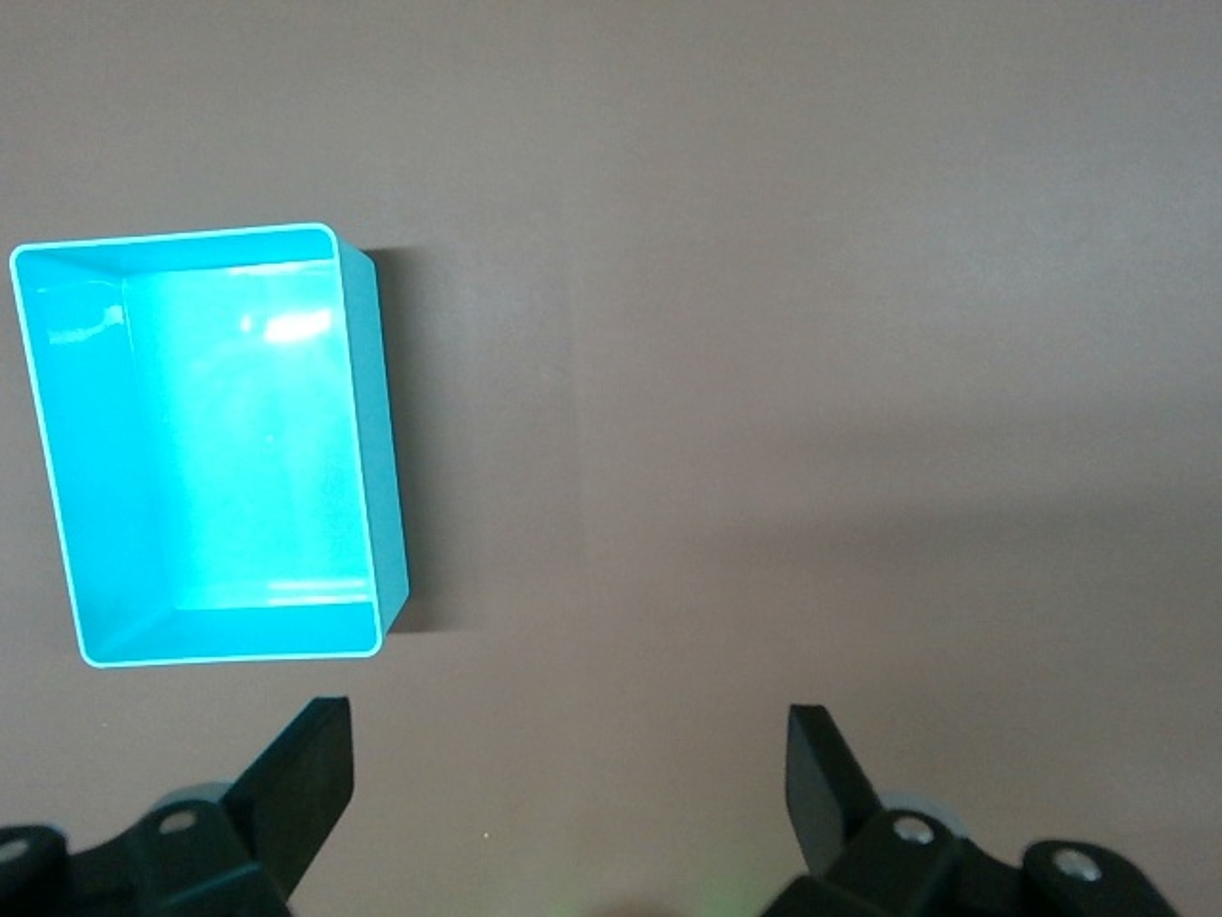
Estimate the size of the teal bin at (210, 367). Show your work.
Actual span ~ 32.4 cm
Edges: (189, 234), (235, 660)
Span in the image = sqrt((235 - 189)**2 + (660 - 234)**2) = 428 px
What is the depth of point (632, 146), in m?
0.595
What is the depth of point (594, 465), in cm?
63.6
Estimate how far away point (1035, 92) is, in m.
0.579
